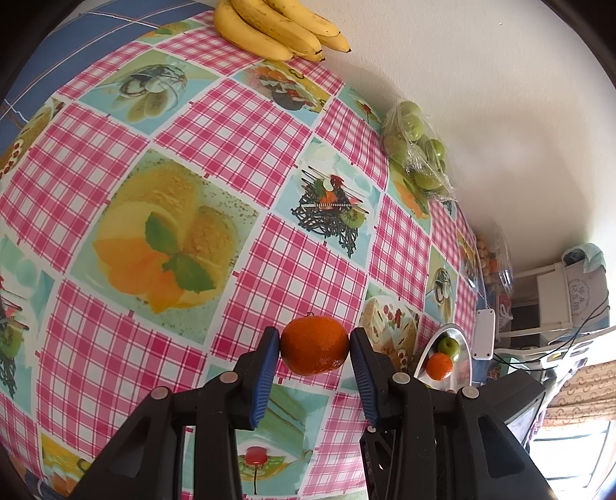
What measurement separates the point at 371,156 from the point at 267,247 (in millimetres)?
218

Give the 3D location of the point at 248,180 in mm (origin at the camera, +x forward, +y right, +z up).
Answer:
(190, -55, 79)

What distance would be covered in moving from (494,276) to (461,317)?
0.967ft

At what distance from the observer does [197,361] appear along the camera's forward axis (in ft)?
0.470

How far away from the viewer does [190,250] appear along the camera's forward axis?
6.08 inches

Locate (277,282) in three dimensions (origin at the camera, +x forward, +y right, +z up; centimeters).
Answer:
(19.1, -2.8, -0.9)

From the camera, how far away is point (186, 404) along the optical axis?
0.064 meters

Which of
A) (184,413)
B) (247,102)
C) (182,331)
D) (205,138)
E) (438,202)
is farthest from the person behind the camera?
(438,202)

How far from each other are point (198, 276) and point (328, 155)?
7.71 inches

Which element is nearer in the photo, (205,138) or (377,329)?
(205,138)

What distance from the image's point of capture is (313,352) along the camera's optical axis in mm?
111

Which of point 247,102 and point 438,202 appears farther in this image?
point 438,202

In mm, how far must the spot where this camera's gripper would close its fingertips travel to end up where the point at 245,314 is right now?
65

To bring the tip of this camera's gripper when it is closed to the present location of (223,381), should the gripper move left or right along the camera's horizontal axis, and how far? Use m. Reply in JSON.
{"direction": "left", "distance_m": 0.031}

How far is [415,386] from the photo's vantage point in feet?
0.229

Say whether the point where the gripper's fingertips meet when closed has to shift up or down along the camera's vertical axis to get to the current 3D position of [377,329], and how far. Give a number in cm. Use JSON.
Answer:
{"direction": "down", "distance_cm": 2.9}

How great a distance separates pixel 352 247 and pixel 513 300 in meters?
1.023

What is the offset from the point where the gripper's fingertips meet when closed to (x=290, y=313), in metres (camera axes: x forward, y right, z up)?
(0.063, -0.017, 0.000)

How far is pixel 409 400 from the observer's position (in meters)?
0.063

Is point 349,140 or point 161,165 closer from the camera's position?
point 161,165

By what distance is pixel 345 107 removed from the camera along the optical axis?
0.994ft

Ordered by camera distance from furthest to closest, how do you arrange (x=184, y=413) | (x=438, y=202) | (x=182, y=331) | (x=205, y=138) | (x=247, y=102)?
1. (x=438, y=202)
2. (x=247, y=102)
3. (x=205, y=138)
4. (x=182, y=331)
5. (x=184, y=413)

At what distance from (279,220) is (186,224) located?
80 mm

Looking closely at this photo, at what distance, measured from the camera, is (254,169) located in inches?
7.65

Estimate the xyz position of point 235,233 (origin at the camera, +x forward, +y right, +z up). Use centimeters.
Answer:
(17.7, -6.0, 2.9)

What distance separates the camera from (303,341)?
112 mm

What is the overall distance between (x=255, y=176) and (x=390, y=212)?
0.188 metres
